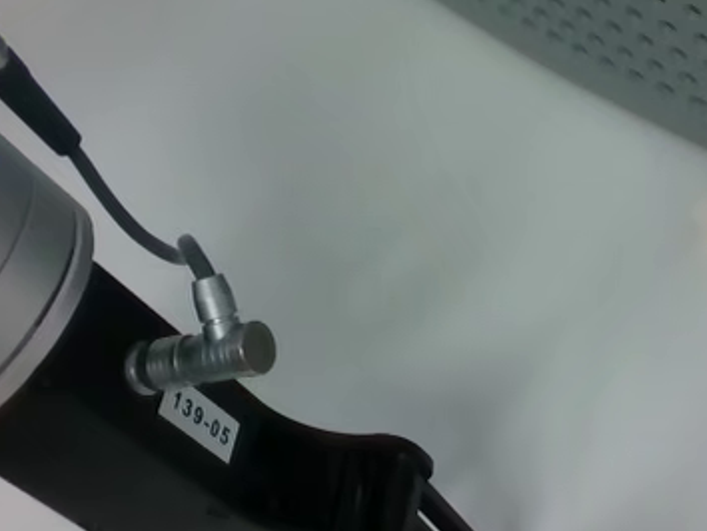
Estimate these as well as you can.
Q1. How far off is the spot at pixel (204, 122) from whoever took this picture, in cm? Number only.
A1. 45.6

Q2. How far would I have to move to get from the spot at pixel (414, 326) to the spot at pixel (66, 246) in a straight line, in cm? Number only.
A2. 17.2

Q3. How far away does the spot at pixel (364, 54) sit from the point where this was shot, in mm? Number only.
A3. 432

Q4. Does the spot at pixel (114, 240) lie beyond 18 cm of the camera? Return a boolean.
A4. True

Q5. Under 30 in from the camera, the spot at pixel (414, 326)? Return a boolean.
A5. True

